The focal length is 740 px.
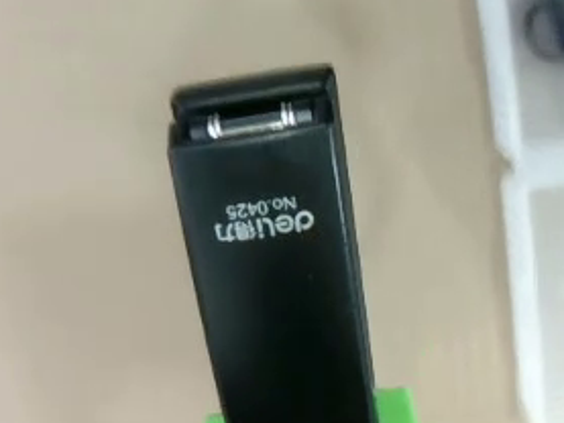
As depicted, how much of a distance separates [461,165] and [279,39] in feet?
0.51

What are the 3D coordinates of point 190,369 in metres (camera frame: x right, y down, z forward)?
(-0.069, 0.118, 0.542)

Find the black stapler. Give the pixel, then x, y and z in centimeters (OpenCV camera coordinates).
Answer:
(273, 328), at (-0.1, 1.9, 12.1)

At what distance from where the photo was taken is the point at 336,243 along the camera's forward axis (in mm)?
118

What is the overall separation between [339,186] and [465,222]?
1.400ft

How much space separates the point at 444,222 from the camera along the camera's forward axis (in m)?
0.52

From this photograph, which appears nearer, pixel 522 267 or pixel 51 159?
pixel 522 267

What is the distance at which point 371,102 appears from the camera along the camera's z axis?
50.6cm

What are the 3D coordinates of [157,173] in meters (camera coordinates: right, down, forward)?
(-0.087, -0.027, 0.512)

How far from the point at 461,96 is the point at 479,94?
14mm

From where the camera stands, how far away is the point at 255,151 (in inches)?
4.56

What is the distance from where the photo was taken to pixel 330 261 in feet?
0.39

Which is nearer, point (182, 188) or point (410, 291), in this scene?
point (182, 188)

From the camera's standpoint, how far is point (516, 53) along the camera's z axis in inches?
19.63

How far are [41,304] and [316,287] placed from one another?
0.45 metres

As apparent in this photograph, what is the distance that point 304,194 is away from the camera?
117 millimetres

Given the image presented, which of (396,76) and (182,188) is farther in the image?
(396,76)

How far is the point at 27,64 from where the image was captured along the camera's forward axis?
49.4 centimetres
